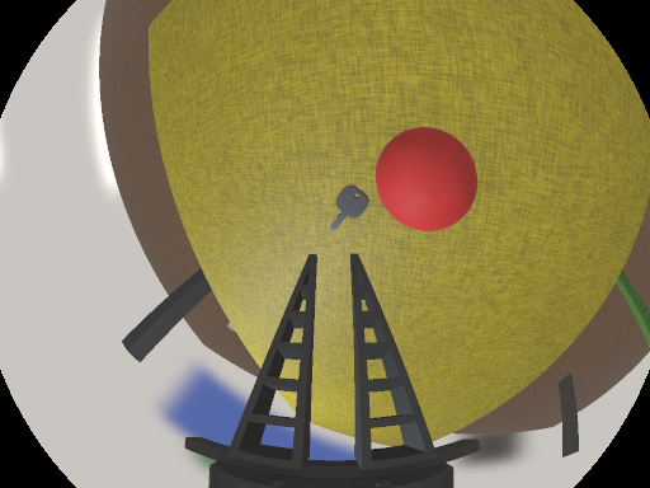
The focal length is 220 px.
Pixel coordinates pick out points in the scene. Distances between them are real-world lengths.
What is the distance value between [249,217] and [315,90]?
0.460ft

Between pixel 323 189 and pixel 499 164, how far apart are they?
131 millimetres

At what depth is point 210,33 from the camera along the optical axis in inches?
4.54

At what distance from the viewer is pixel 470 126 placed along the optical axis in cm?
9.9

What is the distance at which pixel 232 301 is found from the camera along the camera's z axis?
34.0 cm

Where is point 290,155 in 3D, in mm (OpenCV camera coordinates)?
(-28, -70, 161)

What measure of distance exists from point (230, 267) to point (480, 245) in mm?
292

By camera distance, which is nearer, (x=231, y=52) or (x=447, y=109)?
(x=447, y=109)

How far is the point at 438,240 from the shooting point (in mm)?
148

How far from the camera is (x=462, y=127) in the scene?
0.102 metres

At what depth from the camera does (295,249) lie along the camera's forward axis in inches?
8.34

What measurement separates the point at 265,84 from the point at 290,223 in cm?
12.4

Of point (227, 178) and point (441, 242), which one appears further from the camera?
point (227, 178)

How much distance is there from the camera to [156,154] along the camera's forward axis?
1582 mm

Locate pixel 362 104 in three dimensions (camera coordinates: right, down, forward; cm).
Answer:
(2.4, -9.1, 12.0)

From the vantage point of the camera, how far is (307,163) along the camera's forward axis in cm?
15.9

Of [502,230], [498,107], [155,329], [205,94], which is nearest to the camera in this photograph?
[498,107]
